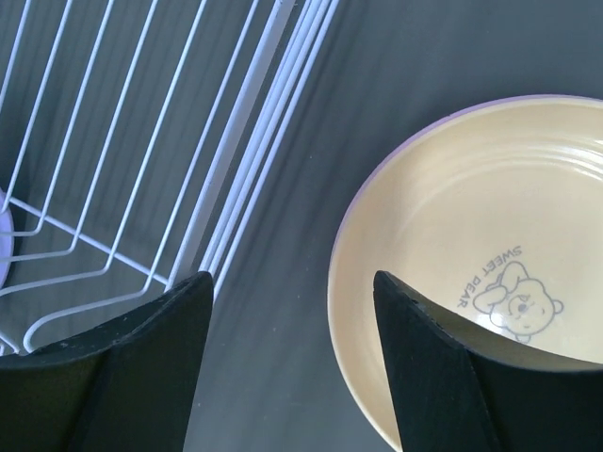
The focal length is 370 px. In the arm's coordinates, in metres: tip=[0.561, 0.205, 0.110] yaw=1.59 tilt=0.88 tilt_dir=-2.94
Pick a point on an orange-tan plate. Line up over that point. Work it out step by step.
Orange-tan plate: at (471, 235)
Spot straight below the gripper: (321, 260)
Offset right in the picture: about 0.083 m
Offset up in the picture: about 0.016 m
Picture right, in the arm's axes = (cos(yaw), sin(yaw)) = (cos(1.59), sin(1.59)) = (-0.019, 1.000)
Picture up, in the arm's axes = (-sin(yaw), cos(yaw)) = (-1.000, -0.019)
Move = offset right * picture right + offset up * picture up = 0.083 * (-0.019, 1.000) + 0.016 * (-1.000, -0.019) = (-0.018, 0.083) m
New position = tip + move = (0.561, 0.205) + (-0.018, 0.083) = (0.543, 0.288) m
Length of the move = sqrt((-0.018)^2 + 0.083^2) = 0.085 m
Lined up before the move (within 0.02 m)? 0.085 >= 0.02, so no
